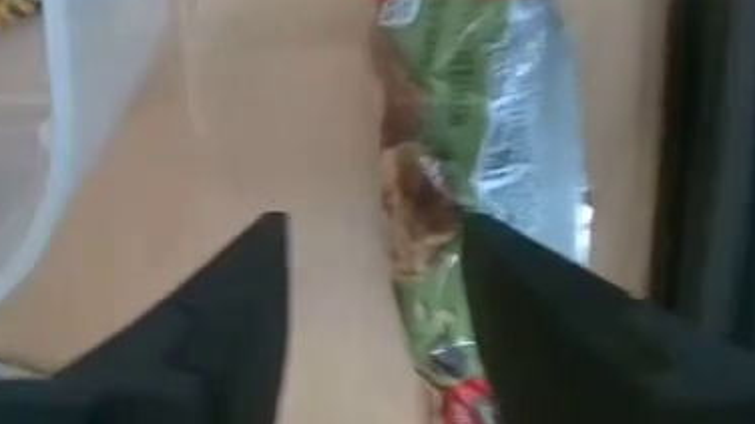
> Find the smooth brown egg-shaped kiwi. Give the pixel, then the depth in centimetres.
I'd need a view that shows the smooth brown egg-shaped kiwi, and this one doesn't.
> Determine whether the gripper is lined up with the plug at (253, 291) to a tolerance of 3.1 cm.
I don't see the plug anywhere in the frame.
